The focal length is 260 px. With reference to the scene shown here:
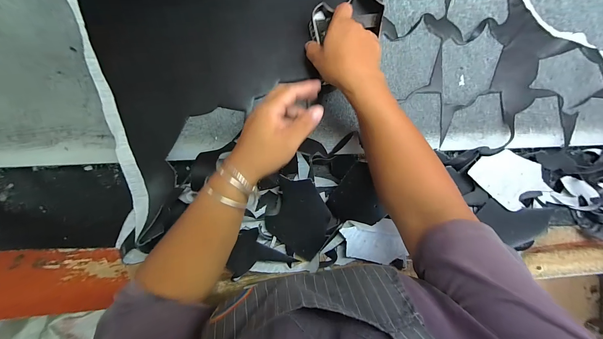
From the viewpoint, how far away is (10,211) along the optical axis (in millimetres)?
406

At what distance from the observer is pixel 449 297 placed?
24.7 cm

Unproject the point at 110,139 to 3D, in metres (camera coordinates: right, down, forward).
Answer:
(-0.297, -0.047, 0.402)

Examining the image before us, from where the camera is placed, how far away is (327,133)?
42.7 centimetres

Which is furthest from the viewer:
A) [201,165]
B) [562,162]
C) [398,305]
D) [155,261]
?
[562,162]

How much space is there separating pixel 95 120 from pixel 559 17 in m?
0.78

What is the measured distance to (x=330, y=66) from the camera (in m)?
0.33

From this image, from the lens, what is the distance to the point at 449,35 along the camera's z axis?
0.43 m

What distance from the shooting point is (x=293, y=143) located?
0.28m

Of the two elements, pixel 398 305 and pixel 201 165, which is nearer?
pixel 398 305

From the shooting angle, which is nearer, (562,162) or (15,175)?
(15,175)

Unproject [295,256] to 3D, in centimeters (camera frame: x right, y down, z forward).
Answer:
(-0.9, 14.5, 43.1)

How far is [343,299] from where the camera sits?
0.26m

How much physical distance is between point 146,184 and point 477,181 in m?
0.55

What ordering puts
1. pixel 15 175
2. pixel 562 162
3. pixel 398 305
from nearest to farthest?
pixel 398 305 < pixel 15 175 < pixel 562 162

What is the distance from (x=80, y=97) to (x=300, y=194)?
1.196 ft

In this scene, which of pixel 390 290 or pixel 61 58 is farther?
pixel 61 58

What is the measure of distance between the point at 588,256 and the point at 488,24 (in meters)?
0.43

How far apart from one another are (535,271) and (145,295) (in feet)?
1.93

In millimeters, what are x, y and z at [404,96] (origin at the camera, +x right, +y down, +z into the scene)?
(172, -122, 434)

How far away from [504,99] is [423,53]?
0.16 meters

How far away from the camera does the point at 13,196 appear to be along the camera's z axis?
41.5 centimetres

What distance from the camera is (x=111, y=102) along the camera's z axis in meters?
0.40
